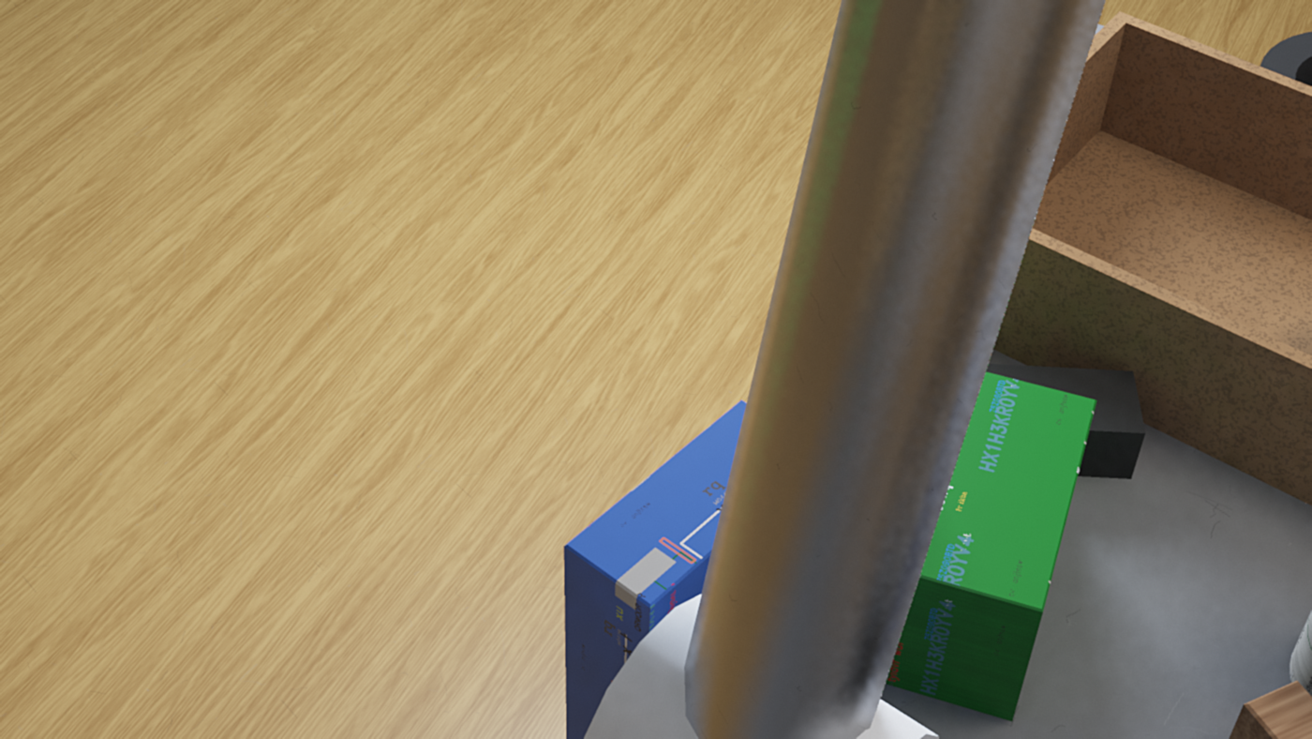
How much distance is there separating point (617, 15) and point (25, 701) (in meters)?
1.163

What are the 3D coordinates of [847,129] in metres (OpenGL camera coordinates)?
(0.041, 0.052, -0.398)

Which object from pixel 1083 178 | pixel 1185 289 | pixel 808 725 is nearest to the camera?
pixel 808 725

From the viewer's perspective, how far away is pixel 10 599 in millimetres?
1644

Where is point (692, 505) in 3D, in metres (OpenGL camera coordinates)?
(0.012, -0.044, -0.602)

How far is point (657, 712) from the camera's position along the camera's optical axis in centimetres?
50.8

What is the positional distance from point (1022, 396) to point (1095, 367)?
0.353 feet

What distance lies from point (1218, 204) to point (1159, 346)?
183 millimetres

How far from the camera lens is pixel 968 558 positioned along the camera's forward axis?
721mm

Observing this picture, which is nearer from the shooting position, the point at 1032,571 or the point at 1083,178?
the point at 1032,571

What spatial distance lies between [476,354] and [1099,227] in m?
0.999

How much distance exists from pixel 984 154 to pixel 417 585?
133.4cm

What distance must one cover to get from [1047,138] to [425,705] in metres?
1.260

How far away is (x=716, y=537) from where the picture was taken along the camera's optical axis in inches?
19.01

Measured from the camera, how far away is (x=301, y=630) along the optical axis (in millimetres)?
1628

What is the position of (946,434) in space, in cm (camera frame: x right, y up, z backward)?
(6.9, -1.5, -43.6)

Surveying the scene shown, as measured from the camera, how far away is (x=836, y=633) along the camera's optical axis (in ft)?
1.520

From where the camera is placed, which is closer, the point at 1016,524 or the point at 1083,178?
the point at 1016,524

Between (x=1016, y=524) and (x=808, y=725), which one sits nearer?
(x=808, y=725)

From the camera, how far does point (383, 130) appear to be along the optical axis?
2.146m

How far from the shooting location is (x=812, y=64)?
89.15 inches

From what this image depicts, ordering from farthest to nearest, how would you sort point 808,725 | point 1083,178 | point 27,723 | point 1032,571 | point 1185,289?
point 27,723, point 1083,178, point 1185,289, point 1032,571, point 808,725

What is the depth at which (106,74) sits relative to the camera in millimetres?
2210
